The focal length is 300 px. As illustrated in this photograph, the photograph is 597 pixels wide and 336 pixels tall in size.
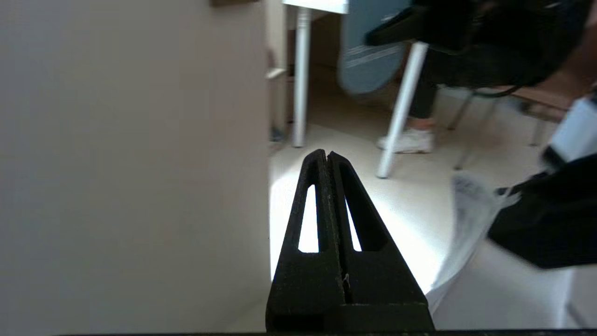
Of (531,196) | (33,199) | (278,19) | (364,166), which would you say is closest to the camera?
(531,196)

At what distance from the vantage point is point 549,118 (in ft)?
5.943

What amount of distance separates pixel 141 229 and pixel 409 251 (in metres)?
0.985

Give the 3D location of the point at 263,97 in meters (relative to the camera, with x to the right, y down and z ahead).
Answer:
(-0.069, -0.143, 0.571)

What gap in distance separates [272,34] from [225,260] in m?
0.952

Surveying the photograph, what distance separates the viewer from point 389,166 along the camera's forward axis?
1.439m

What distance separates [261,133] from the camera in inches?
24.41

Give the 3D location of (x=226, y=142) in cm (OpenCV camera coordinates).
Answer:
(-13.4, -5.8, 55.4)

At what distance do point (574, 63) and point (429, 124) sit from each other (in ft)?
1.902

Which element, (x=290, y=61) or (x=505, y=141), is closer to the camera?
(x=290, y=61)

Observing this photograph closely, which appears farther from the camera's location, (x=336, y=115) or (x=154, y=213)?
(x=336, y=115)

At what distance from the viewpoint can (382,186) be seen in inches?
56.58

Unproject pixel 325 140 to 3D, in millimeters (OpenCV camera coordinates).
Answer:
(139, -184, 1702)

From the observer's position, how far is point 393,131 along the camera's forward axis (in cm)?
129.8

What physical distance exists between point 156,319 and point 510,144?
1.884 metres

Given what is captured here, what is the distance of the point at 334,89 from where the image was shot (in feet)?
7.105

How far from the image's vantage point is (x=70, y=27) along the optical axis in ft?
1.034

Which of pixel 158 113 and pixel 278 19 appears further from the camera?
pixel 278 19

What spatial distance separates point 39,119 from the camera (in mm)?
333

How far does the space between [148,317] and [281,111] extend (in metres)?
1.099

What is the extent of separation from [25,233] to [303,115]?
1238 millimetres

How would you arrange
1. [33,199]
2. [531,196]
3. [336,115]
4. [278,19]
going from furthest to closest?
[336,115], [278,19], [33,199], [531,196]

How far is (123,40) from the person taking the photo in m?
0.356
